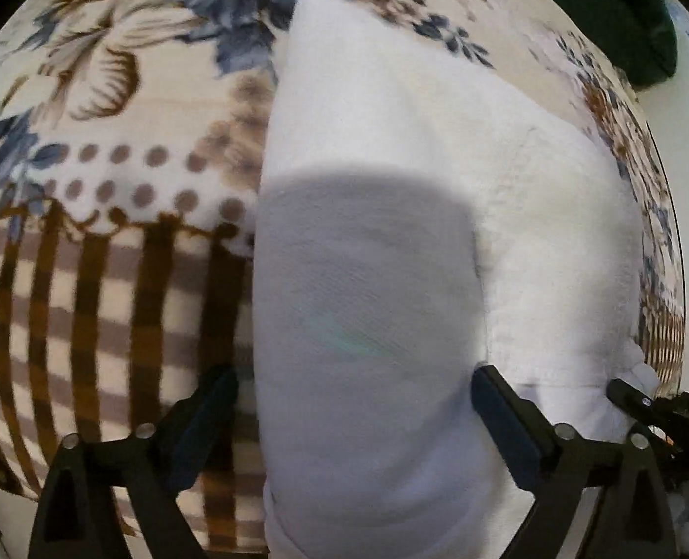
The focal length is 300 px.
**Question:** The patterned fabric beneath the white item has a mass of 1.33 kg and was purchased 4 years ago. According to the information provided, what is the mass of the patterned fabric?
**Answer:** 1.33 kg

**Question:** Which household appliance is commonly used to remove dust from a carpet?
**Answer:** A vacuum cleaner

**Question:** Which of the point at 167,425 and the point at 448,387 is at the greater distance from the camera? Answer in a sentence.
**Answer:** That would be the point at 448,387.

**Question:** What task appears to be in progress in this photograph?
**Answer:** Folding or handling a white garment

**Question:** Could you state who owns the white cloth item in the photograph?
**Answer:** The photograph does not show who owns the white cloth item, so I cannot tell.

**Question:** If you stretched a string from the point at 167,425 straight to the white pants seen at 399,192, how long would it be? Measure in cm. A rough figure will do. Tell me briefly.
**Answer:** ~11 cm

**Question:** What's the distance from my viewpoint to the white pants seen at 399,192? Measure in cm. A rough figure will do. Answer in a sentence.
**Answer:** The camera is 11 cm from the white pants seen at 399,192.

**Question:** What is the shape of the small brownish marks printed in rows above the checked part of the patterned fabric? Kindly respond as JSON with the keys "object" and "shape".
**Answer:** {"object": "small brownish printed marks", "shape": "round"}

